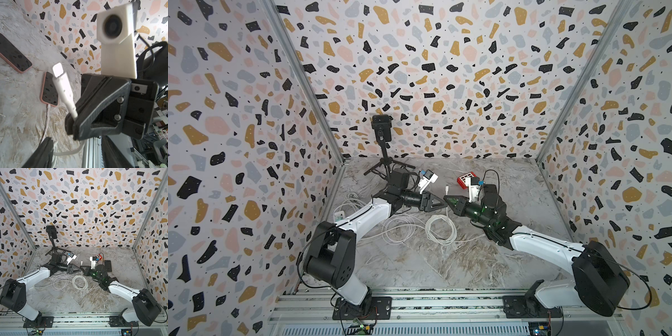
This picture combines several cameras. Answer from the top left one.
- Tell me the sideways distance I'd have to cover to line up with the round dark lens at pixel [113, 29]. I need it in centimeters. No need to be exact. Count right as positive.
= 4
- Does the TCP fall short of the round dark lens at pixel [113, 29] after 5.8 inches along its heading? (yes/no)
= no
